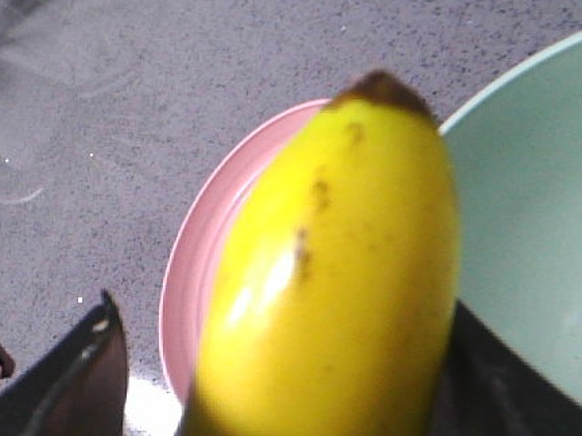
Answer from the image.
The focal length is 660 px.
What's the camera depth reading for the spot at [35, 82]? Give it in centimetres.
87.0 cm
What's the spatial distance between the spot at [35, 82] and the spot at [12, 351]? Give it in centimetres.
42.4 cm
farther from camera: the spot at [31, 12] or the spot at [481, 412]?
The spot at [31, 12]
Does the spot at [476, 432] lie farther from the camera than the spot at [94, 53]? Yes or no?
No
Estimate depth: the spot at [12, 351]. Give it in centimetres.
58.8 cm
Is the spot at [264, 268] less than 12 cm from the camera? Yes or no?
Yes
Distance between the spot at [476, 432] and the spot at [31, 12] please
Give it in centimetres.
111.6 cm
